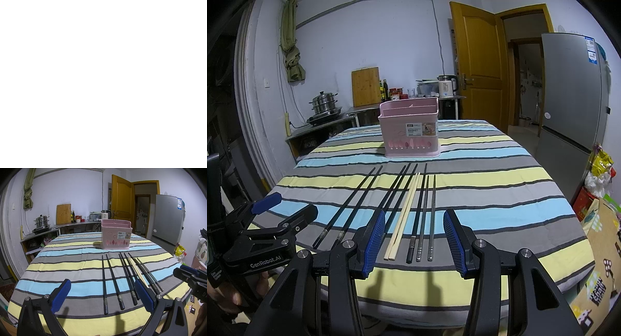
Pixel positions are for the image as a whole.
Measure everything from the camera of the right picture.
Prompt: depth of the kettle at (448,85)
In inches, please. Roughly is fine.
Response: Its depth is about 54 in.

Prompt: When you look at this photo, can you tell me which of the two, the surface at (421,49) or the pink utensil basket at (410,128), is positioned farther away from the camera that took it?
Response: I think the surface at (421,49).

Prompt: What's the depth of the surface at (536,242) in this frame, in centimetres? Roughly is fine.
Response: Around 15 cm.

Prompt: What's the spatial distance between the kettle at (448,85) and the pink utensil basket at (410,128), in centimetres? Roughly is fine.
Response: My estimate is 130 cm.

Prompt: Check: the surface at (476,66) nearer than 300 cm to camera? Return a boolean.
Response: True

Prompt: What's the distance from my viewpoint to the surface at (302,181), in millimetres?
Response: I'd estimate 365 mm.

